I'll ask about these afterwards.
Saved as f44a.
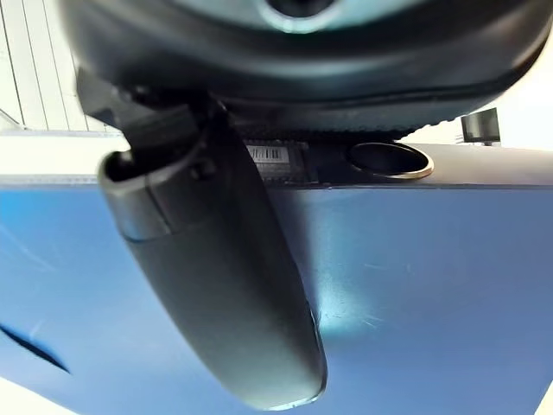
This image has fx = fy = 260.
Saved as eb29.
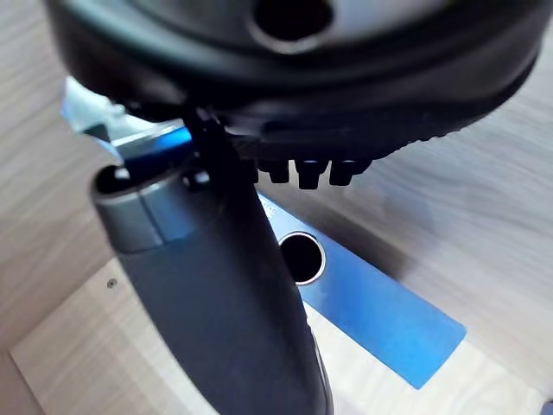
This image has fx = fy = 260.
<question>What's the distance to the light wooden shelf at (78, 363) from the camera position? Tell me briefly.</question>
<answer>0.328 m from the camera.</answer>
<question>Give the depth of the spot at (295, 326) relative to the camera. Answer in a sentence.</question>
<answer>Its depth is about 0.071 m.</answer>
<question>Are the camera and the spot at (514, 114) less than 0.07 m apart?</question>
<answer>No</answer>
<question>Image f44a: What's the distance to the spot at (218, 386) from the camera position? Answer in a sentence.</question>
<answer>Its depth is about 0.101 m.</answer>
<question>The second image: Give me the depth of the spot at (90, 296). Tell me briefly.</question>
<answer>0.358 m from the camera.</answer>
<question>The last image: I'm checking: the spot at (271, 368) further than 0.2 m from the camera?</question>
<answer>No</answer>
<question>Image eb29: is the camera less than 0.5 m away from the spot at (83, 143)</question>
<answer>Yes</answer>
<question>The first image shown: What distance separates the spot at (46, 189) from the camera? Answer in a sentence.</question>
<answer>The depth is 0.071 m.</answer>
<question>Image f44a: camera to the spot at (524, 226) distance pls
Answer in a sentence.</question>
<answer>It's roughly 0.077 m from the lens.</answer>
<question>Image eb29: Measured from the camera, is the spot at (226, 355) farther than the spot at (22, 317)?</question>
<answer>No</answer>
